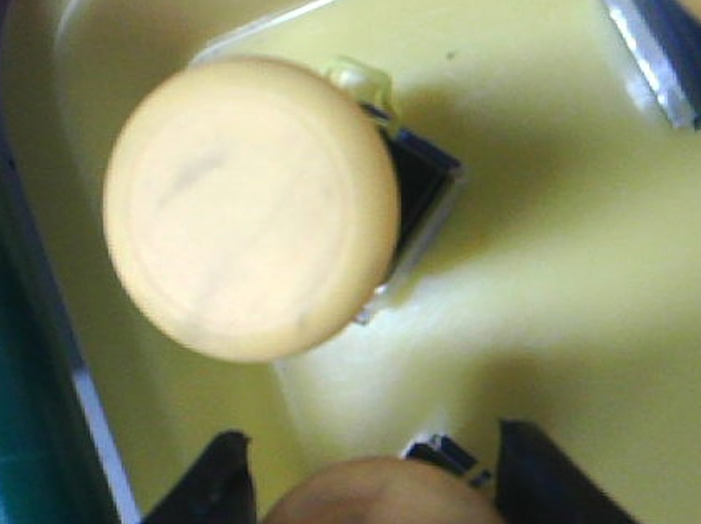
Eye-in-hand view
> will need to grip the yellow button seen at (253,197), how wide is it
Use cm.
Around 3.9 centimeters
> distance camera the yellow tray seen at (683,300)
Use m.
Around 0.167 meters
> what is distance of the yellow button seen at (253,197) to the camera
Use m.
Around 0.101 meters
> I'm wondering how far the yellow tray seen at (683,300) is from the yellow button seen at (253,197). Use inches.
Around 4.1 inches
